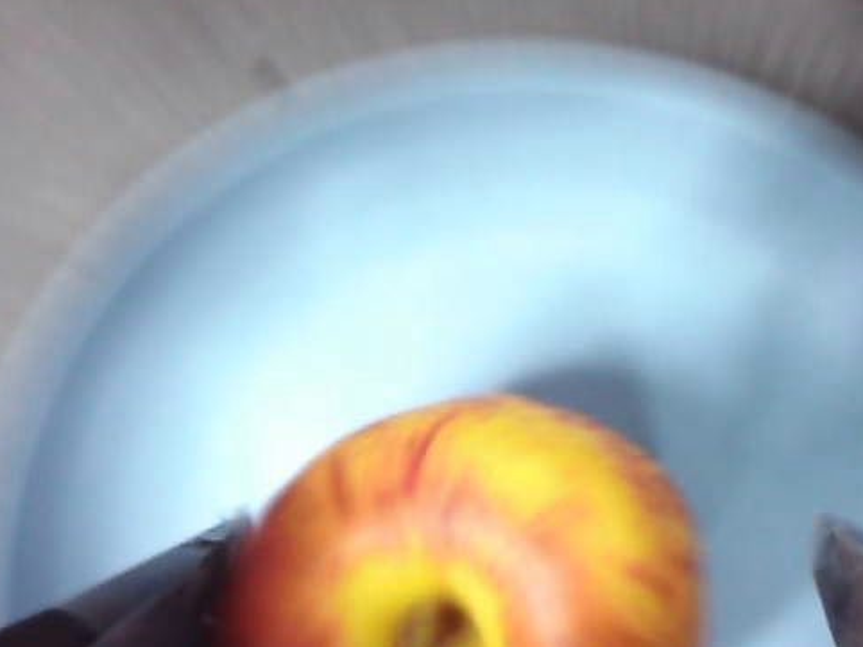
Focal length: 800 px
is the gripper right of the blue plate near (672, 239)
No
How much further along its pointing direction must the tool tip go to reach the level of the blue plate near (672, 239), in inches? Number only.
1.9
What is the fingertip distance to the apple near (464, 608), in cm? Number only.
2.7
